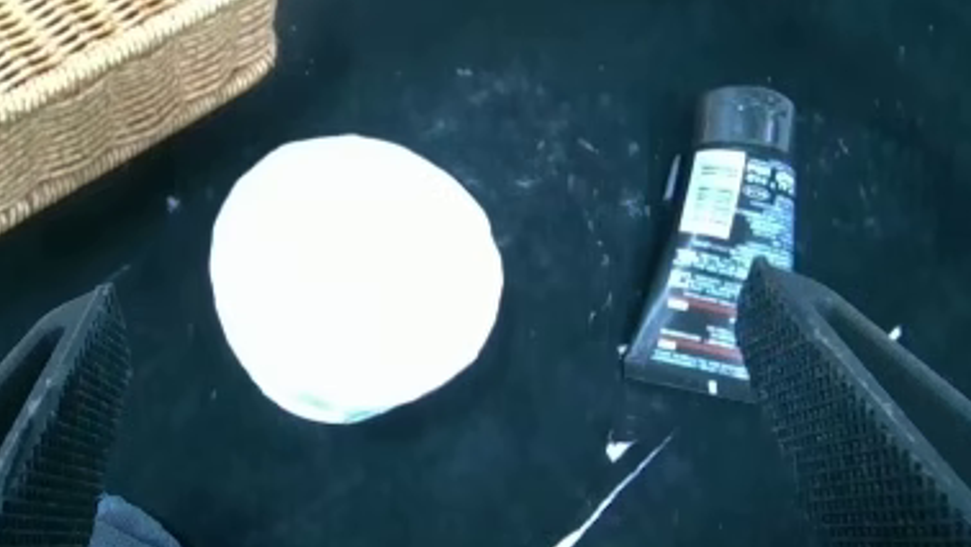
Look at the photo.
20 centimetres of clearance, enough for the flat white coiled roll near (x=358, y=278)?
Yep
